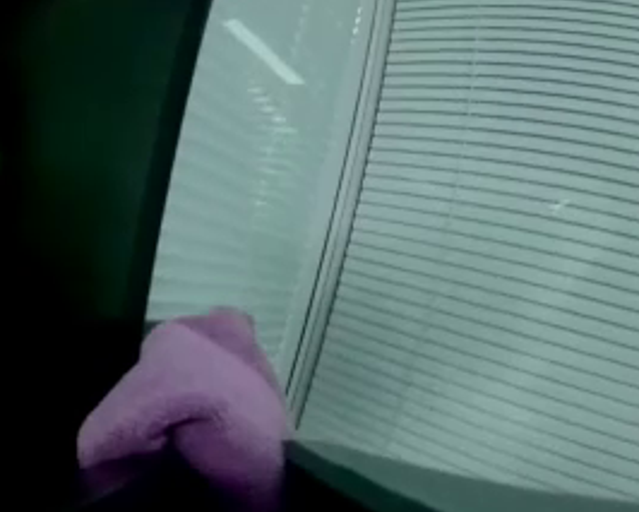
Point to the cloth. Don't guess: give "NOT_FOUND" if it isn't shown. (190, 395)
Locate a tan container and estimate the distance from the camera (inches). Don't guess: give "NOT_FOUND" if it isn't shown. NOT_FOUND
